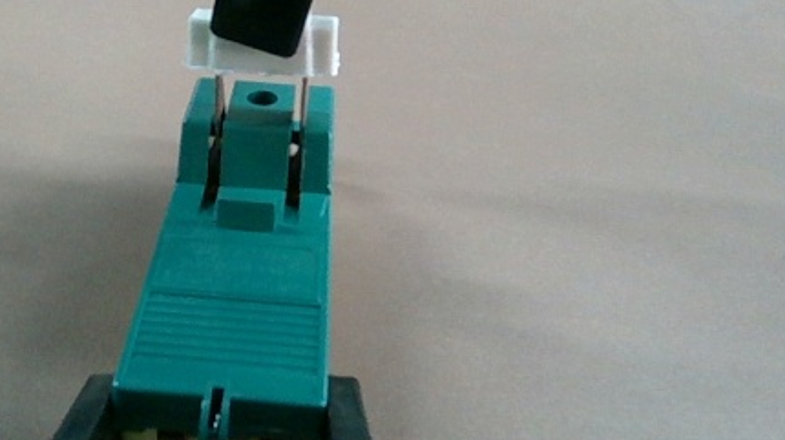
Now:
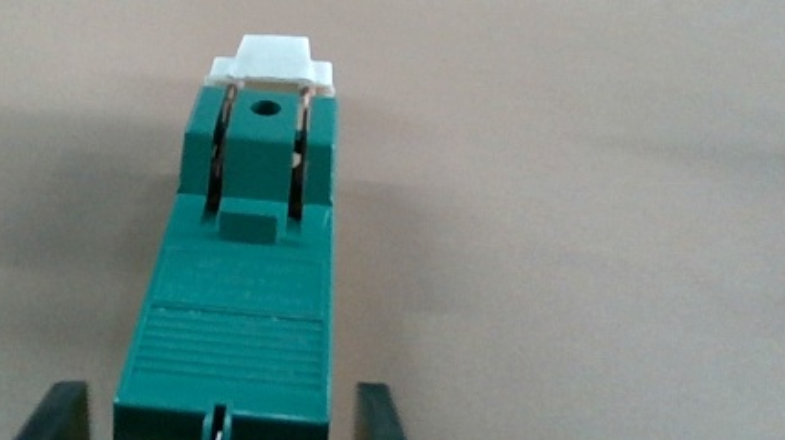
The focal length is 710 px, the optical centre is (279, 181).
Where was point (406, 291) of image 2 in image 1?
[403, 279]
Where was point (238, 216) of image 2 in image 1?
[235, 204]
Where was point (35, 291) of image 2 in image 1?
[35, 281]
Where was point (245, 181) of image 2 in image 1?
[243, 170]
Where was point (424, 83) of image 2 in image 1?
[421, 75]
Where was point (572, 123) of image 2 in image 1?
[568, 114]
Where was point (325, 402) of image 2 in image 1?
[322, 386]
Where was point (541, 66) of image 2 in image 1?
[538, 58]
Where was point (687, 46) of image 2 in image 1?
[683, 38]
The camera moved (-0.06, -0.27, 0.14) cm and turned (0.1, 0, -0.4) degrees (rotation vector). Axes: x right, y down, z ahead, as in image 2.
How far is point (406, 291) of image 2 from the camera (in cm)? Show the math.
In image 1: (403, 279)
Lens distortion: small
With the camera's turn undone = (403, 279) rotated by (-0.1, 0, 0.4) degrees = (402, 281)
Disparity in y = 281 - 291 = -10 px
Pixels from centre = 281 - 181 = 100 px
Depth = (focal length * move down - pixels from centre * move ahead) / disparity = (710 * (-0.27) - 100 * 0.14) / (-10) = (-191.7 - 14) / (-10) = -205.7 / (-10) = 20.6 cm
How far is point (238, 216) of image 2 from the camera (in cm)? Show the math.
In image 1: (235, 204)
Lens distortion: small
With the camera's turn undone = (235, 204) rotated by (-0.1, 0, 0.4) degrees = (235, 205)
Disparity in y = 205 - 216 = -11 px
Pixels from centre = 205 - 181 = 24 px
Depth = (focal length * move down - pixels from centre * move ahead) / disparity = (710 * (-0.27) - 24 * 0.14) / (-11) = (-191.7 - 3.36) / (-11) = -195.06 / (-11) = 17.7 cm
